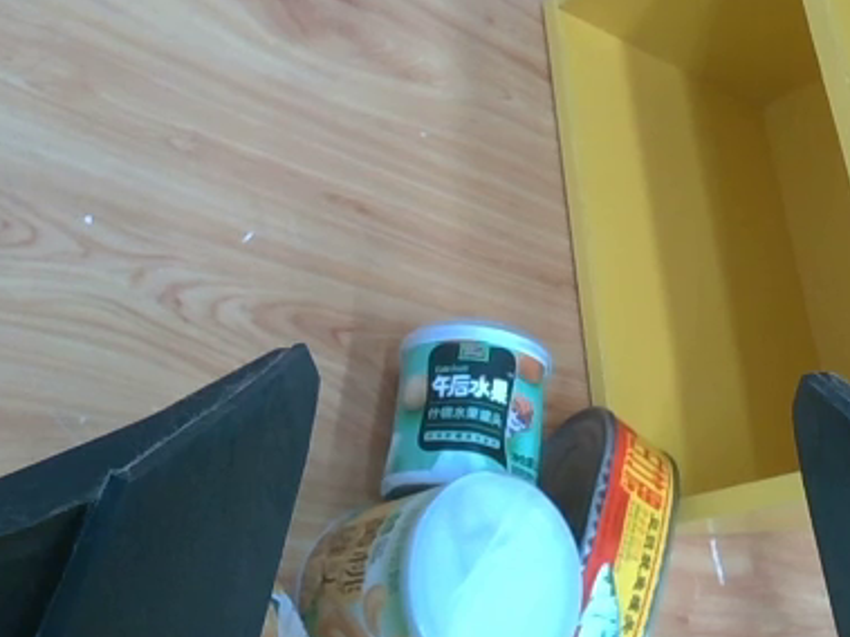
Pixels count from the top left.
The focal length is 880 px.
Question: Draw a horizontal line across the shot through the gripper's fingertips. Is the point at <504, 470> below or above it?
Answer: below

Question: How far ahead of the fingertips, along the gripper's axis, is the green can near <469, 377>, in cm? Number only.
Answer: 11.6

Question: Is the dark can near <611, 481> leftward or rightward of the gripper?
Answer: right

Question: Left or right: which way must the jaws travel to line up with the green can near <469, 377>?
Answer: left

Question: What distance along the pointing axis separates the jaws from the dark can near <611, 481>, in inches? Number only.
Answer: 3.8

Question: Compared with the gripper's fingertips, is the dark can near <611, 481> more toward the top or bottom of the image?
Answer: bottom

